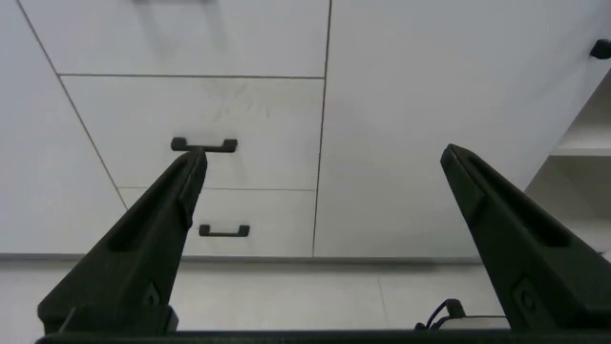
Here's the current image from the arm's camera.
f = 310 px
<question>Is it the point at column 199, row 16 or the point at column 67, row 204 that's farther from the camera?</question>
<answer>The point at column 67, row 204</answer>
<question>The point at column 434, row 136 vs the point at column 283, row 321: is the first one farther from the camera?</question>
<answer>No</answer>
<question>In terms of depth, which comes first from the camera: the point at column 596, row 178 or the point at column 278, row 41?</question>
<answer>The point at column 278, row 41</answer>
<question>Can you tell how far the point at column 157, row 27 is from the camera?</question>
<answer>Approximately 38.7 cm</answer>
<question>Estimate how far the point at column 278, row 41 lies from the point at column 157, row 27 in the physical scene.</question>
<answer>Approximately 15.1 cm</answer>
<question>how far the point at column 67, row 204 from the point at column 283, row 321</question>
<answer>Approximately 49.9 cm</answer>
